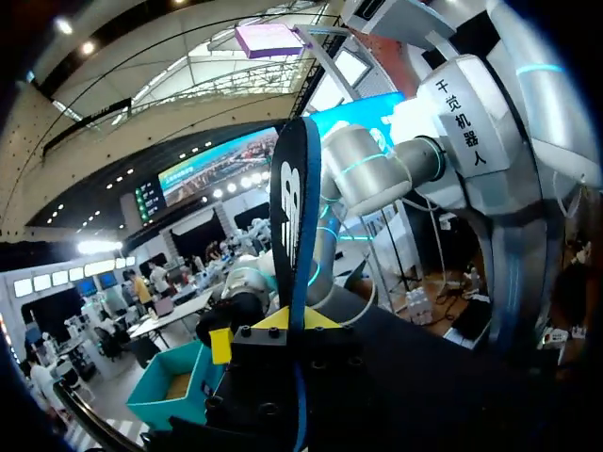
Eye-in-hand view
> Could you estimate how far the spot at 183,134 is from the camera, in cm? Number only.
474.2
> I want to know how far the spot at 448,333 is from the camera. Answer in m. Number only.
0.720
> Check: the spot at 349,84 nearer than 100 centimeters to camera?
Nope.
